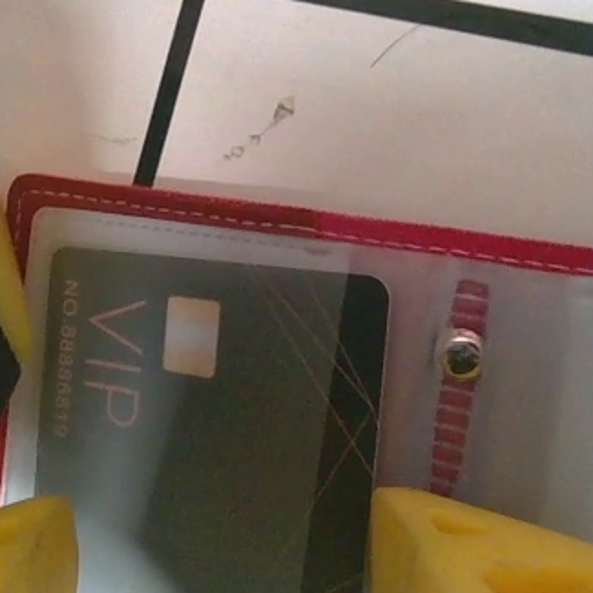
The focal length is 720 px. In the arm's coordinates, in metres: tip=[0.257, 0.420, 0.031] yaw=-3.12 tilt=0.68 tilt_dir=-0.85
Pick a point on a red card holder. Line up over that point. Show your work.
Red card holder: pixel (223, 207)
Spot straight below the gripper: (257, 506)
Offset right in the picture ≈ -0.004 m
Offset up in the picture ≈ 0.044 m
Picture right, in the arm's axes = (cos(yaw), sin(yaw)) = (cos(-3.12), sin(-3.12)) = (-1.000, -0.022)
Picture up, in the arm's axes = (-sin(yaw), cos(yaw)) = (0.022, -1.000)
Move = offset right × picture right + offset up × picture up = -0.004 × (-1.000, -0.022) + 0.044 × (0.022, -1.000) = (0.005, -0.044) m
Goal = tip + move = (0.257, 0.420) + (0.005, -0.044) = (0.262, 0.376) m
Distance to move = √(0.005² + (-0.044)²) = 0.044 m
Lined up before moving (within 0.02 m)? 0.044 ≥ 0.02, so no
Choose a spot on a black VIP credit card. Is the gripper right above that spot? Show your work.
Black VIP credit card: pixel (214, 458)
Spot straight below the gripper: (257, 506)
Offset right in the picture ≈ -0.006 m
Offset up in the picture ≈ 0.007 m
Picture right, in the arm's axes = (cos(yaw), sin(yaw)) = (cos(-3.12), sin(-3.12)) = (-1.000, -0.022)
Picture up, in the arm's axes = (-sin(yaw), cos(yaw)) = (0.022, -1.000)
Move = offset right × picture right + offset up × picture up = -0.006 × (-1.000, -0.022) + 0.007 × (0.022, -1.000) = (0.006, -0.007) m
Goal = tip + move = (0.257, 0.420) + (0.006, -0.007) = (0.263, 0.413) m
Distance to move = √(0.006² + (-0.007)²) = 0.009 m
Lined up (within 0.02 m)? 0.009 < 0.02, so yes
